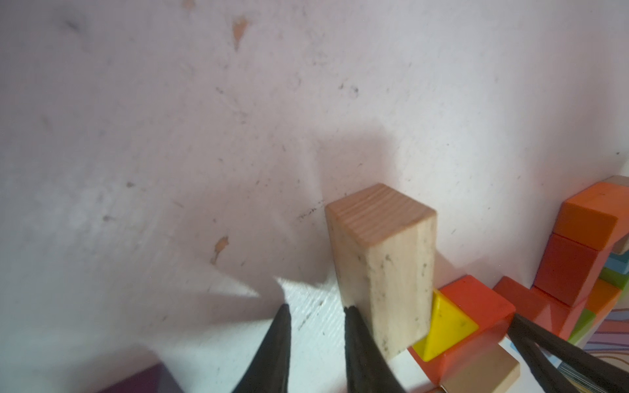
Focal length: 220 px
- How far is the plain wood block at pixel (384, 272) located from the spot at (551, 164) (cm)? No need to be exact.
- 16 centimetres
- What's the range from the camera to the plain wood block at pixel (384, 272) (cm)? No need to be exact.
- It's roughly 7 centimetres from the lens.
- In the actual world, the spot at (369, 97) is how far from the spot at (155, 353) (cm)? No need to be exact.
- 12 centimetres
